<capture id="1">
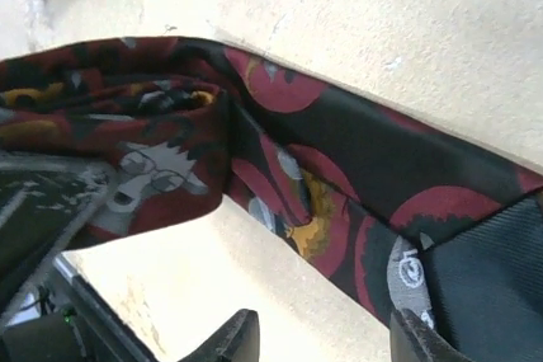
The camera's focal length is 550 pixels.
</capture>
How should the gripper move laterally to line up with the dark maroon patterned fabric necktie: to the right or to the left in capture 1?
Right.
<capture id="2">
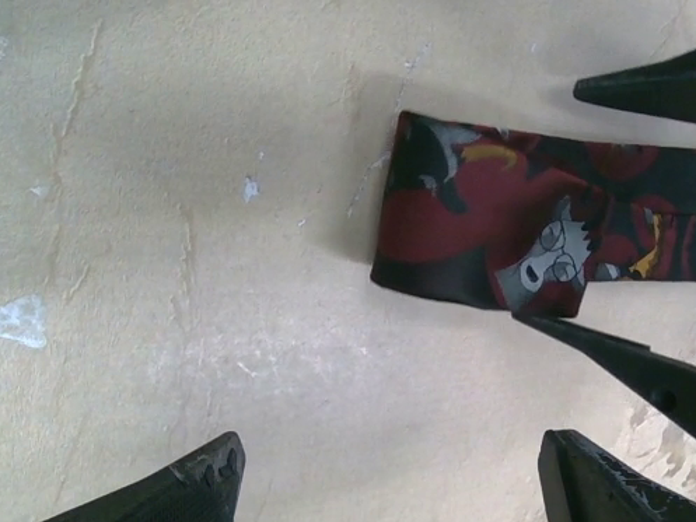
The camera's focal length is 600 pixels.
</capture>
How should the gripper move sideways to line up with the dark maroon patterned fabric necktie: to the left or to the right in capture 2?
Right.
